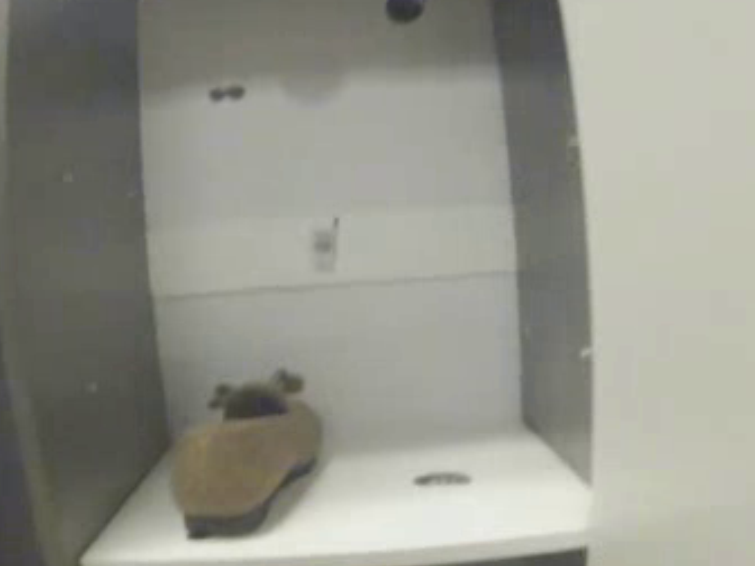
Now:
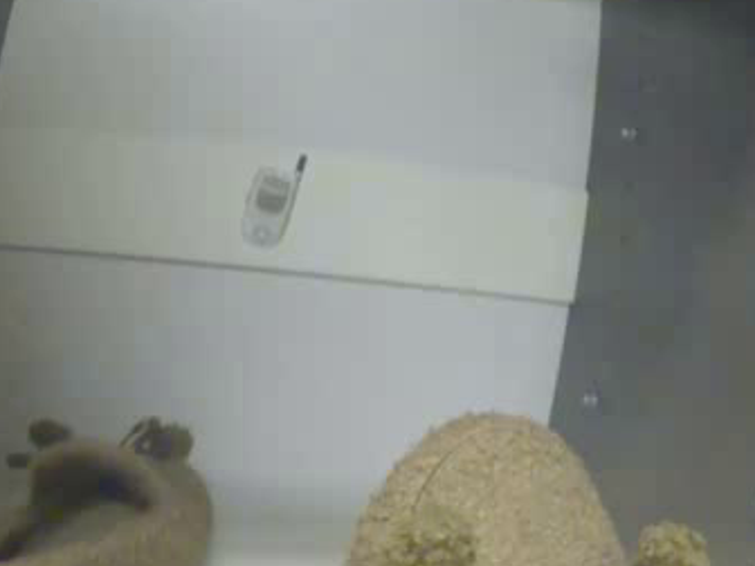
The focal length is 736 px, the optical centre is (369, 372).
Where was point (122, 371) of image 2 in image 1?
[254, 356]
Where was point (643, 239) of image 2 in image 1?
[534, 233]
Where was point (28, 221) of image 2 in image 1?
[183, 281]
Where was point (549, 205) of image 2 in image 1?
[490, 218]
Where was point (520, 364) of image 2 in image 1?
[493, 313]
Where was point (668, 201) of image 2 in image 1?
[538, 210]
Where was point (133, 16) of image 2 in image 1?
[215, 148]
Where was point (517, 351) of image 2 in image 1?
[490, 305]
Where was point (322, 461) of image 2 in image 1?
[385, 392]
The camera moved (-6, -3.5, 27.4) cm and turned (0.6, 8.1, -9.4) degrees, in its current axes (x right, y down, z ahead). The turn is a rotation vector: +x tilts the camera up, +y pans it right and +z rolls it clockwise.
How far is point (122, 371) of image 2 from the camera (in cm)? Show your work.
In image 1: (254, 356)
Lens distortion: too large to triangulate
Estimated depth: about 39.0 cm
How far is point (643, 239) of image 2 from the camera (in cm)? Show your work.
In image 1: (534, 233)
Lens distortion: too large to triangulate
Estimated depth: about 33.2 cm
